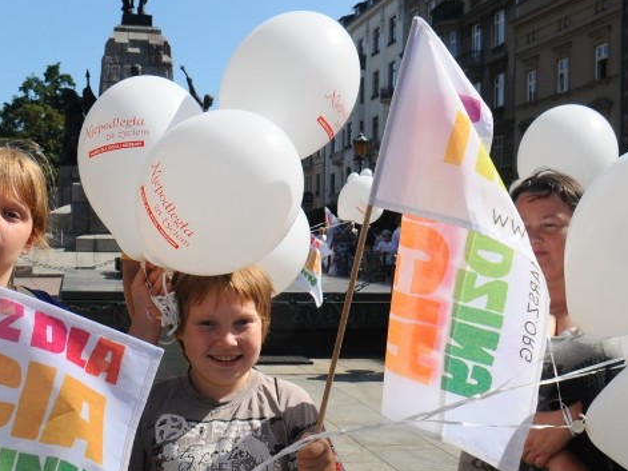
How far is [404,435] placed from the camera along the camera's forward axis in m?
6.49

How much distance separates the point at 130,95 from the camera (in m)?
2.62

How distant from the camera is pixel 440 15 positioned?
4593 centimetres

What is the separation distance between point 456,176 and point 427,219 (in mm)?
124

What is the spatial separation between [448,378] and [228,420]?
0.53 metres

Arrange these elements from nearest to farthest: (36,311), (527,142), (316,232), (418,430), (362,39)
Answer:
(36,311)
(418,430)
(527,142)
(316,232)
(362,39)

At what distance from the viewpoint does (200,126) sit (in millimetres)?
2086

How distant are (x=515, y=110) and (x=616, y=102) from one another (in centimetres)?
748

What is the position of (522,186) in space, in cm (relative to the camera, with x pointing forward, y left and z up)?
(237, -58, 14)

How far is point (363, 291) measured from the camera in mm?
12210

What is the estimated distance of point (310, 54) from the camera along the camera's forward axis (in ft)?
8.94

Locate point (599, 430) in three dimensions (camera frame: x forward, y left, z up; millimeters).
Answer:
(1805, -608, -419)

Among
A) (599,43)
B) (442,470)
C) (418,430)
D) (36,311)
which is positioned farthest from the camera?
(599,43)

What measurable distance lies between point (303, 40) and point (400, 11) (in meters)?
53.6

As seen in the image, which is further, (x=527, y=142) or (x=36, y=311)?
(x=527, y=142)

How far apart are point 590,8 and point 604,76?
298 centimetres

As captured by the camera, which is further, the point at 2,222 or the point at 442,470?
the point at 442,470

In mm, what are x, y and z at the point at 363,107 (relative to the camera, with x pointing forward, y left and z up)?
(58312, -3364, 8945)

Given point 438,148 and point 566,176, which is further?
point 566,176

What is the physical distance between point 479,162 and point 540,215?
0.43 m

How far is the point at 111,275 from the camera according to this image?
14243 millimetres

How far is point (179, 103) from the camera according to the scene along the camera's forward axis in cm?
268

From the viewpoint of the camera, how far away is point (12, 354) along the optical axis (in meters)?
1.63
